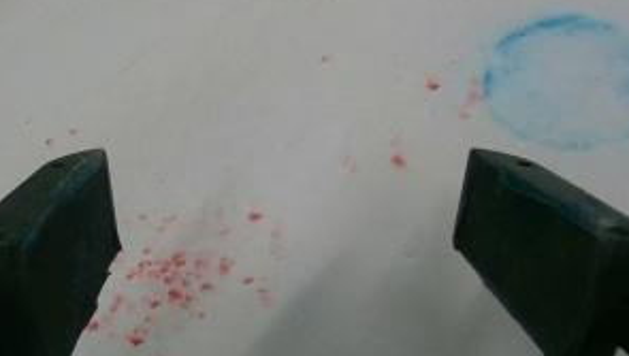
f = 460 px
Input: Say how far the surface at [440, 288] is from the surface at [399, 318]. Reply in plain English.
Output: Roughly 1.2 cm.
Input: I'd like the distance from the camera to the surface at [440, 288]. Reply in plain English.
Output: Its depth is about 11.5 cm.
Input: Compared with the surface at [617, 90], is the surface at [186, 73] closer to the camera?
Output: no
Input: Could you estimate how far the surface at [399, 318] is from the camera? Reply in plain English.
Output: Maybe 11.4 cm.
Input: Guess how far the surface at [79, 186] is from the lens. Reply in plain English.
Output: Around 8.6 cm.
Input: Does the surface at [178, 139] fall at a range of less than 40 cm from the camera?
Output: yes
Input: The surface at [323, 167]: more than 30 cm from the lens or not?
Output: no
Input: what is distance between the surface at [178, 139] and the surface at [617, 90]
Reply in plain English.
Output: Looks like 13.5 cm.
